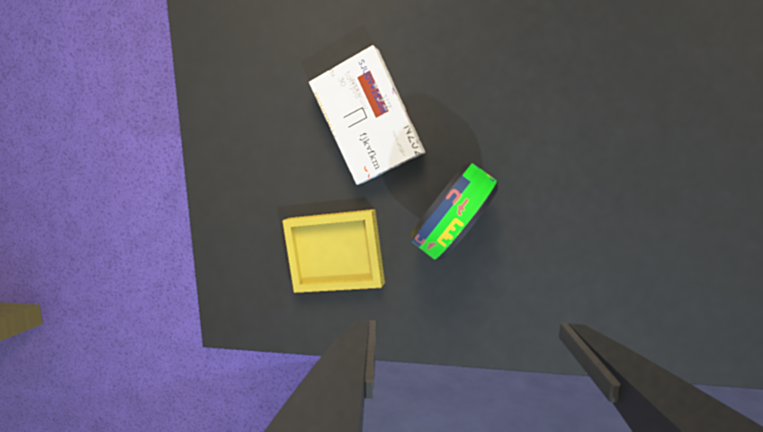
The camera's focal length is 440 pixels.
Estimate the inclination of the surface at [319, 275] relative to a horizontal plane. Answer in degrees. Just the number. 0
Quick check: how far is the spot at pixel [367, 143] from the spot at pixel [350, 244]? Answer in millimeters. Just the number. 104
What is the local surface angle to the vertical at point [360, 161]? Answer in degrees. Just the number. 90
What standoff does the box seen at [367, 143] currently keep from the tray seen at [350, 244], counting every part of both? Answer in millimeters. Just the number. 28
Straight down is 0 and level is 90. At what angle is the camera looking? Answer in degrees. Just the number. 16
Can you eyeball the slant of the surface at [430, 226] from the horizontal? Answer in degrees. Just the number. 19
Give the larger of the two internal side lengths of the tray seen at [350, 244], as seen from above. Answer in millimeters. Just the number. 80
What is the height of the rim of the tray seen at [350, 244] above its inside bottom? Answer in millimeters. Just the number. 8
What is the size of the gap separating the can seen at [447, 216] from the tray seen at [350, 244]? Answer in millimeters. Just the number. 45
